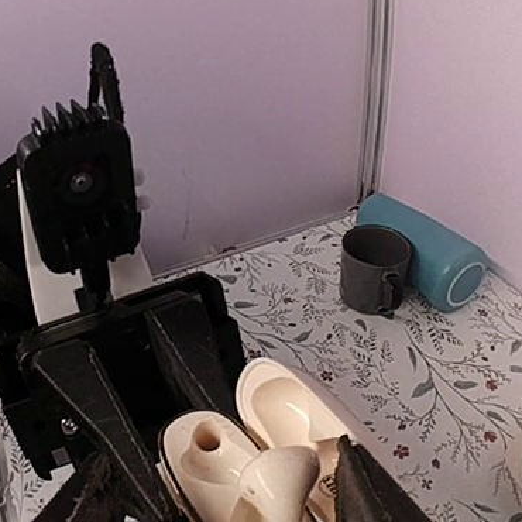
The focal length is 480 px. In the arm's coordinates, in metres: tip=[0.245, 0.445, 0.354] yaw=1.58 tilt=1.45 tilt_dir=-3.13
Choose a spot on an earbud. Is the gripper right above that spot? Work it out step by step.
Earbud: at (280, 476)
Going straight down, the gripper lands at: (228, 483)
Offset right in the picture ≈ 0.010 m
Offset up in the picture ≈ -0.007 m
Picture right, in the arm's axes = (cos(yaw), sin(yaw)) = (cos(1.58), sin(1.58)) = (-0.009, 1.000)
Picture up, in the arm's axes = (-sin(yaw), cos(yaw)) = (-1.000, -0.009)
Move = offset right * picture right + offset up * picture up = 0.010 * (-0.009, 1.000) + (-0.007) * (-1.000, -0.009) = (0.007, 0.010) m
New position = tip + move = (0.245, 0.445) + (0.007, 0.010) = (0.252, 0.455) m
Distance to move = sqrt(0.007^2 + 0.010^2) = 0.012 m
Lined up (within 0.02 m)? 0.012 < 0.02, so yes
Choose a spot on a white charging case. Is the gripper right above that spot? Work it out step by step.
White charging case: at (285, 408)
Going straight down, the gripper lands at: (228, 483)
Offset right in the picture ≈ 0.014 m
Offset up in the picture ≈ 0.017 m
Picture right, in the arm's axes = (cos(yaw), sin(yaw)) = (cos(1.58), sin(1.58)) = (-0.009, 1.000)
Picture up, in the arm's axes = (-sin(yaw), cos(yaw)) = (-1.000, -0.009)
Move = offset right * picture right + offset up * picture up = 0.014 * (-0.009, 1.000) + 0.017 * (-1.000, -0.009) = (-0.017, 0.014) m
New position = tip + move = (0.245, 0.445) + (-0.017, 0.014) = (0.228, 0.459) m
Distance to move = sqrt((-0.017)^2 + 0.014^2) = 0.022 m
Lined up (within 0.02 m)? 0.022 >= 0.02, so no
